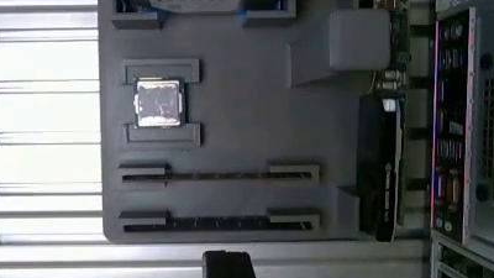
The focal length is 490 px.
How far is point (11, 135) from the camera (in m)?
0.376
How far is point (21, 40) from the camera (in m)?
0.372
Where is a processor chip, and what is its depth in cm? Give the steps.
Location: (159, 96)
Opposite edges: (135, 103), (182, 103)
Span in the image = 182 - 135 = 47 px
Physical span: about 3.4 cm
Depth = focal length * physical span / span in the image = 490 * 3.4 / 47 = 35.4 cm
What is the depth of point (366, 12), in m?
0.227
